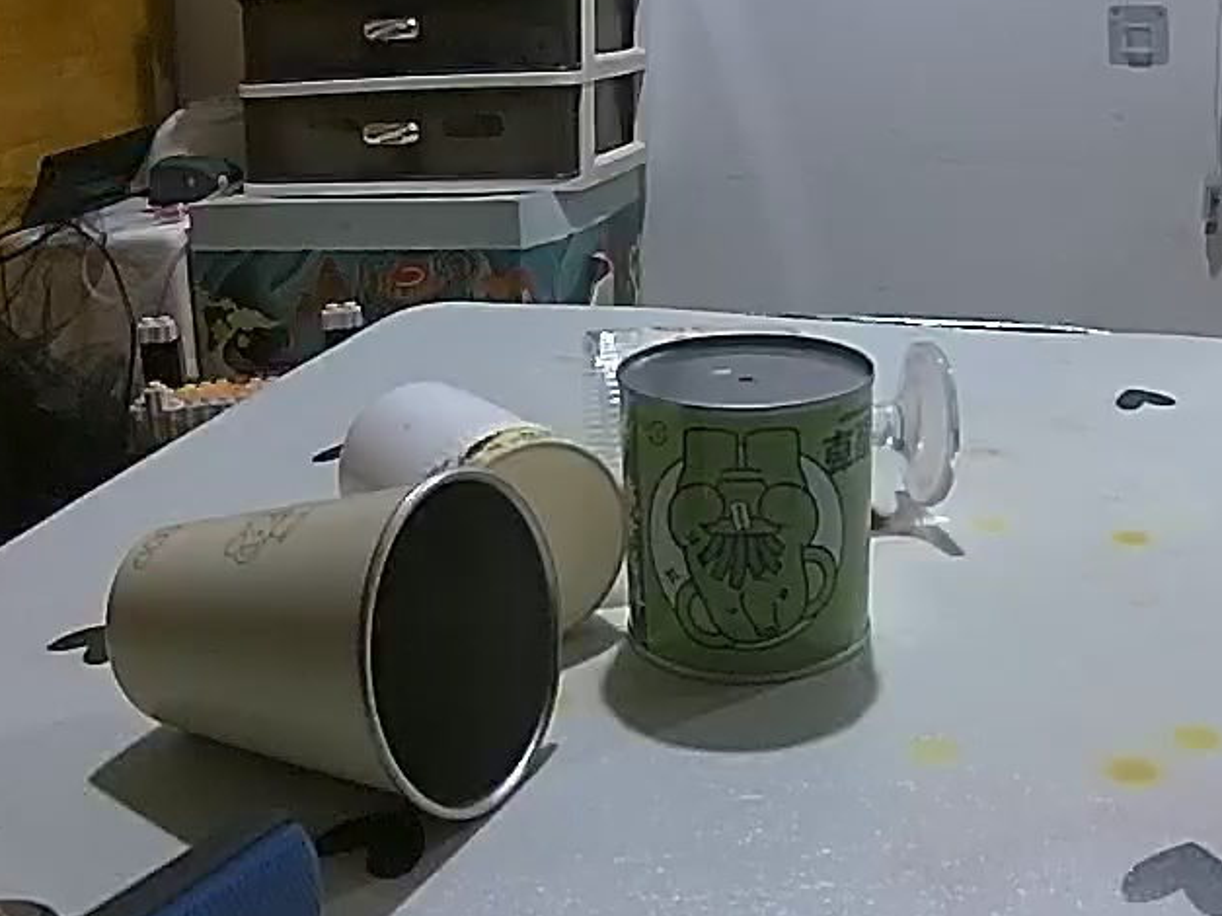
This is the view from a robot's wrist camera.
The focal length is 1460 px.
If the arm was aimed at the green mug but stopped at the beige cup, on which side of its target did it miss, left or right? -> left
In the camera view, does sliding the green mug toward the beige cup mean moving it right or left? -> left
